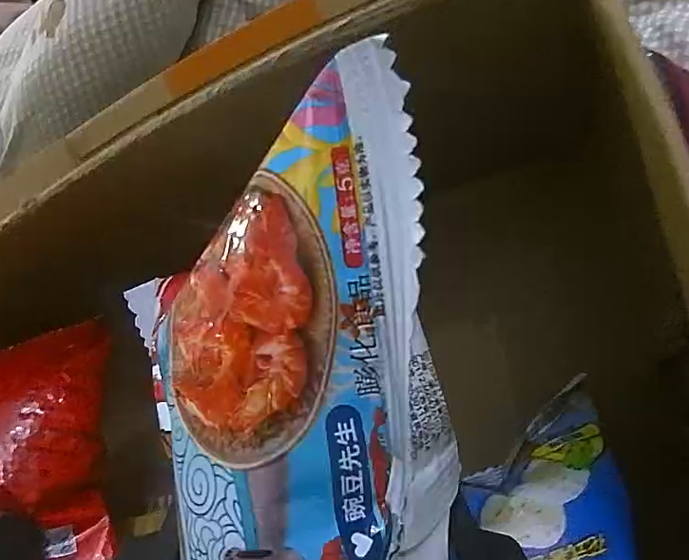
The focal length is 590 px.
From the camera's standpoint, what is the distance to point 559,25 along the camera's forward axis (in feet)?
0.390

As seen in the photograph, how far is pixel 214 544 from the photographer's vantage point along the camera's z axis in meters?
0.073

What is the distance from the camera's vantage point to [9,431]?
15.2cm

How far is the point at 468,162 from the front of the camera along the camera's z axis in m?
0.188

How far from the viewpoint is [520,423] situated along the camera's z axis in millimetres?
184

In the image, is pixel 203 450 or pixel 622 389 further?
pixel 622 389

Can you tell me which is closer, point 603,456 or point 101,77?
point 603,456

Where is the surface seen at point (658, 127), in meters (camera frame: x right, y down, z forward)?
(0.055, -0.028, 0.090)

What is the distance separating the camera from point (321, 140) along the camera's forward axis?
0.079 m

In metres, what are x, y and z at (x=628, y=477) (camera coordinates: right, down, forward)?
(0.090, 0.059, 0.160)

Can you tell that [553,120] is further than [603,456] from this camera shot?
Yes

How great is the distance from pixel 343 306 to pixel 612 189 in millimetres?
142

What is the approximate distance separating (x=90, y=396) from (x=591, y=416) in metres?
0.156

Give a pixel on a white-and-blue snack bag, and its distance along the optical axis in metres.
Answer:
[303,374], 0.073 metres

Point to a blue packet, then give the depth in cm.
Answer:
[560,513], 12.7 cm

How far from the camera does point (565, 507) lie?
0.127 meters

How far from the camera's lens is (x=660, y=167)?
0.097 m

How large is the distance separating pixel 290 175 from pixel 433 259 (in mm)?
133

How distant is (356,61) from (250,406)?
5.0 cm
